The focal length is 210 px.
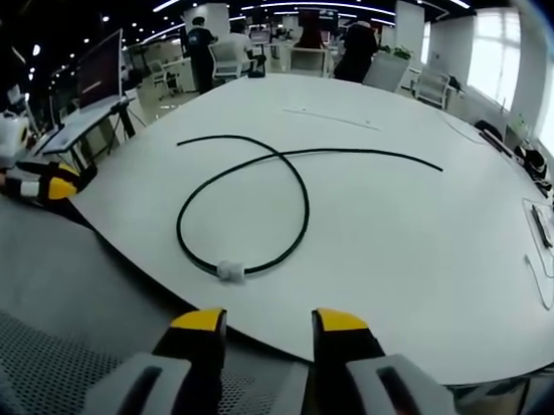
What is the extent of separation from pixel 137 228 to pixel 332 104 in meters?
0.68

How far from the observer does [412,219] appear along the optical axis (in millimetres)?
296

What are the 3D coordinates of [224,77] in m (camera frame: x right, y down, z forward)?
(-0.732, -1.872, 2.567)

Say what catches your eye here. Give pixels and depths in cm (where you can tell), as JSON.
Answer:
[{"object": "small white gland", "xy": [231, 270], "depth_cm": 23.7}, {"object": "black cable", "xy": [306, 201]}]

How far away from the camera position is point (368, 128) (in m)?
0.52

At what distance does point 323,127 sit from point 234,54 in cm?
248.3

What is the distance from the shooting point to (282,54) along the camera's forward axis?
13.913 feet

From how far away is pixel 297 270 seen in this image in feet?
0.81

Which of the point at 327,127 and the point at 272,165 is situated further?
the point at 327,127

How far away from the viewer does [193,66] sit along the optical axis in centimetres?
283.5

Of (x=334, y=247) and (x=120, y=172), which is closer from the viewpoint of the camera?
(x=334, y=247)

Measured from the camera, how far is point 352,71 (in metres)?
2.17

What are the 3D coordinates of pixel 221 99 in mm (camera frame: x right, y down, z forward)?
(-210, -418, 725)

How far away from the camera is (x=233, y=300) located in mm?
223

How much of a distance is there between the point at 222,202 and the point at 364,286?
0.24m

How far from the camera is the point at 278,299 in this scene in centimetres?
22.4

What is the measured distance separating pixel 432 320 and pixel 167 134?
0.73m

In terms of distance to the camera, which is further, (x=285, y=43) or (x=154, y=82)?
(x=285, y=43)
